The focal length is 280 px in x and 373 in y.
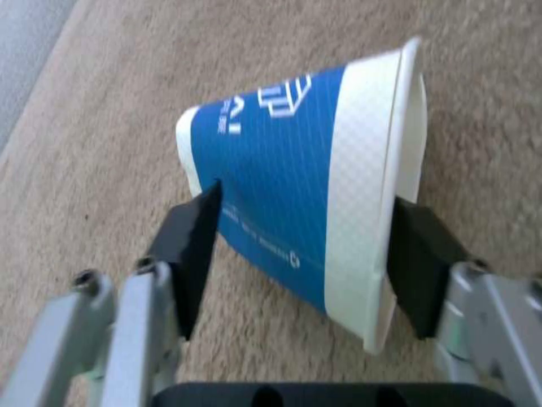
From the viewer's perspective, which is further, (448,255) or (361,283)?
(361,283)

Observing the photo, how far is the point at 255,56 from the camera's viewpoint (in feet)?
0.648

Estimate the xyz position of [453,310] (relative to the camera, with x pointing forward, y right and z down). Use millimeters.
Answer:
(76, 52, 23)

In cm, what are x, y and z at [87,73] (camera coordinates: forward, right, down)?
(41.5, -28.4, -15.2)

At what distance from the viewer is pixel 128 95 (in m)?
0.310

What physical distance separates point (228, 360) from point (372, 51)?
154 mm

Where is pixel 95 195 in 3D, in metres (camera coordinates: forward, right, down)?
(0.300, -0.196, -0.007)

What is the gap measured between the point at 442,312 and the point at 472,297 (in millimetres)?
12

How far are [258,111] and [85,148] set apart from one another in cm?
32.6

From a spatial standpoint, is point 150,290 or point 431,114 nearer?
point 150,290

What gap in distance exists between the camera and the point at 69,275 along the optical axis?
0.956ft

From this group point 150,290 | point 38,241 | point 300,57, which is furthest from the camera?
point 38,241

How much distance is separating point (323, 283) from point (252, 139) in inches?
2.27

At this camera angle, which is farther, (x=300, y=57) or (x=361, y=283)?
(x=300, y=57)

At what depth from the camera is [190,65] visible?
0.807 ft

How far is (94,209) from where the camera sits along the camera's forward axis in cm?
29.3

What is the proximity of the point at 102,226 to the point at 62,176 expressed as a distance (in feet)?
0.541

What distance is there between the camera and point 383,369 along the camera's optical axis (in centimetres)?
11.6

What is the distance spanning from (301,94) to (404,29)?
7.7 centimetres

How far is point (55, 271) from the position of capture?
1.038ft

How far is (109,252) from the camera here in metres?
0.253

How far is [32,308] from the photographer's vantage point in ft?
1.074

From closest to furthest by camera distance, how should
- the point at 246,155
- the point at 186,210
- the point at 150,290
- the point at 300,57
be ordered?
the point at 150,290 → the point at 186,210 → the point at 246,155 → the point at 300,57
